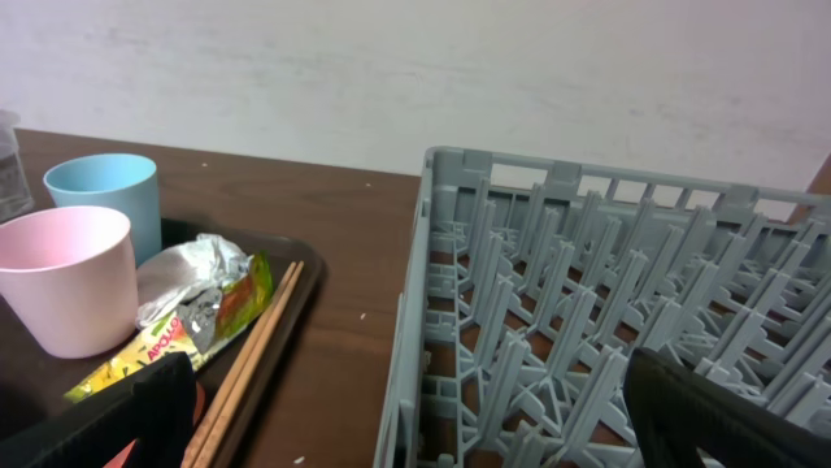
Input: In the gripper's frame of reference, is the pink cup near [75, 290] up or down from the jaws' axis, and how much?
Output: Go 6.0 cm down.
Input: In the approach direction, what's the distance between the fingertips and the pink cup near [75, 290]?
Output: Approximately 13.3 cm.
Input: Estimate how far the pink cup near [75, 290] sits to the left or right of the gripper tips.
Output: Approximately 19.6 cm to the left.
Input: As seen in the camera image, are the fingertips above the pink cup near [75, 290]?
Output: No.
